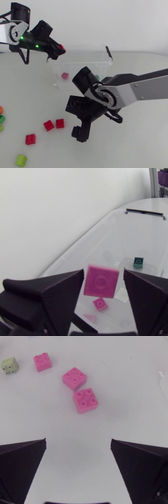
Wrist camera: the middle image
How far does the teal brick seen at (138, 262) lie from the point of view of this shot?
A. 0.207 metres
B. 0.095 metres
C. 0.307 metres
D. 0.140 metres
C.
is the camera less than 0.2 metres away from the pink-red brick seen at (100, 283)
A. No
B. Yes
B.
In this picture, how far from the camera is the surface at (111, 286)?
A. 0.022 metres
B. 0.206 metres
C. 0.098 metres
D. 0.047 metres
C.
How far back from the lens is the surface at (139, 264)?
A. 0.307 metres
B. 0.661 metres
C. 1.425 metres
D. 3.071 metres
A.
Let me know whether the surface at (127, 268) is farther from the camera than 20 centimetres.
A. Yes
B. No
A.
